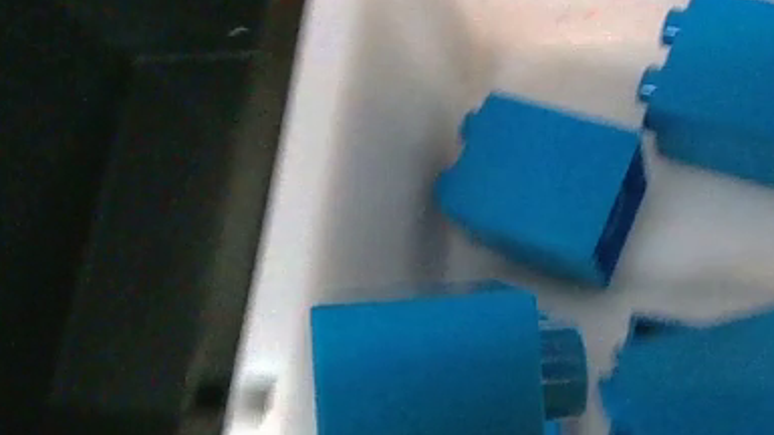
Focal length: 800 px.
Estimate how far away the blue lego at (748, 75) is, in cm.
18.1
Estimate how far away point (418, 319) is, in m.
0.068
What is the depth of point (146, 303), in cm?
24.1
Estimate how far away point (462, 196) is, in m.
0.185
